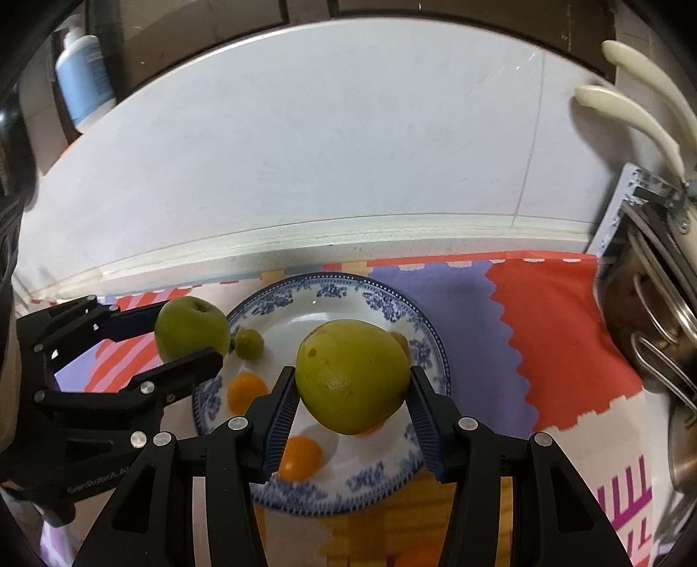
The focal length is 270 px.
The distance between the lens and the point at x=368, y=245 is 261 millimetres.
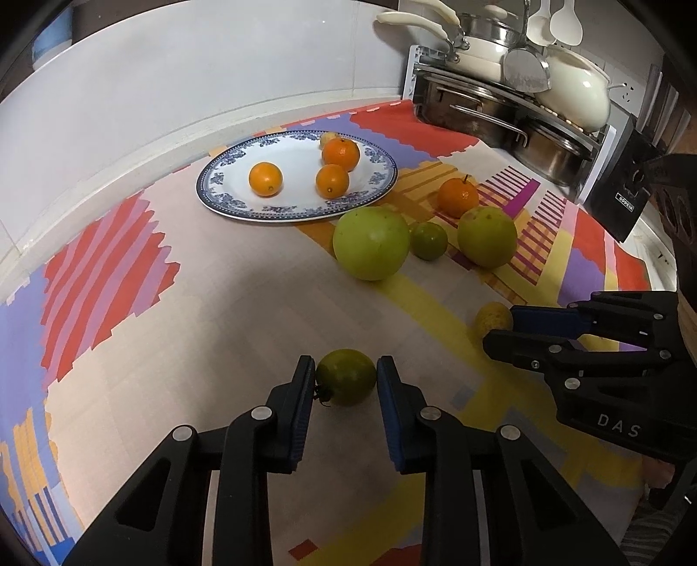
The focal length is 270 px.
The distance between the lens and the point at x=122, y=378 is 125 millimetres.
